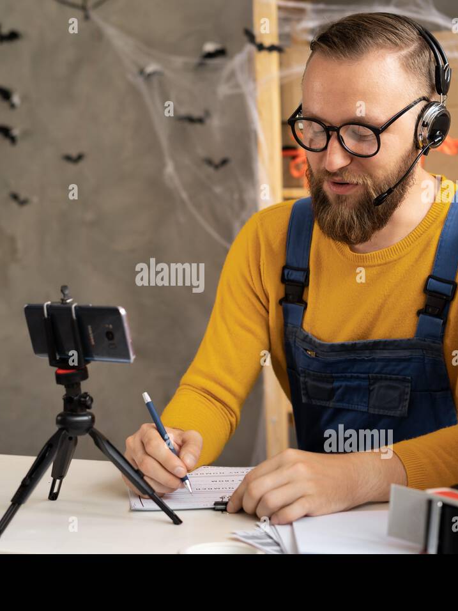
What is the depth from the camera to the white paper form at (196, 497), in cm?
122.9
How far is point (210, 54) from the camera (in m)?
2.875
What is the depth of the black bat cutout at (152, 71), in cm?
293.8
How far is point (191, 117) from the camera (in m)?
2.906
